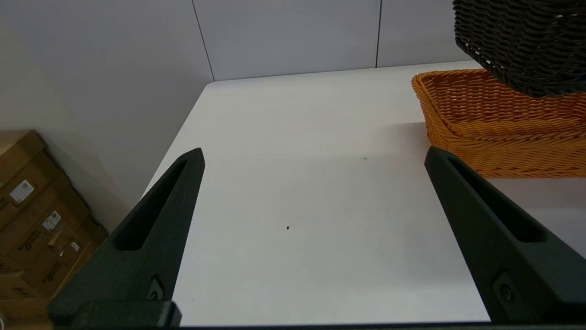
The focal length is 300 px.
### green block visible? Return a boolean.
false

